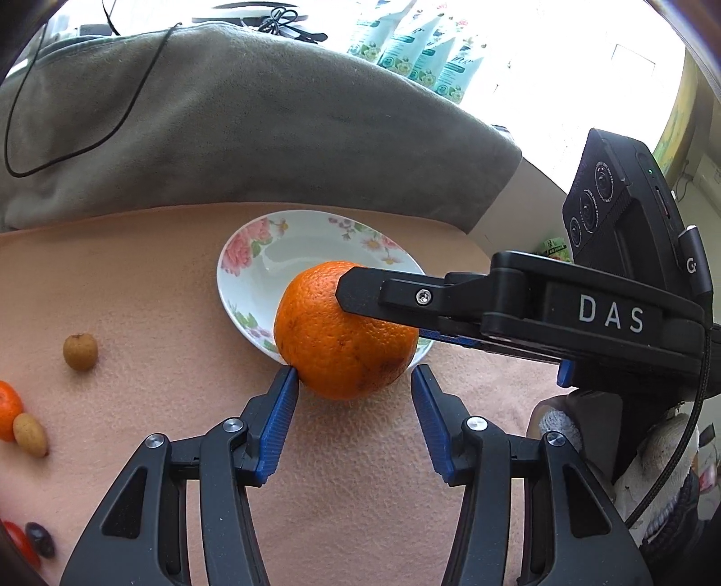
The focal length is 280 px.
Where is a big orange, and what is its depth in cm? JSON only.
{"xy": [344, 354], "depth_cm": 10.9}
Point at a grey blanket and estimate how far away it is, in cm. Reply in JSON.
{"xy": [236, 115], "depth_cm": 17.7}
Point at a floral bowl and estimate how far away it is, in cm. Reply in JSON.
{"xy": [279, 244], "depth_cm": 23.6}
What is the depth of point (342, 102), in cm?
21.2
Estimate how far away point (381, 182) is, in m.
0.316
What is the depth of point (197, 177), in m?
0.205
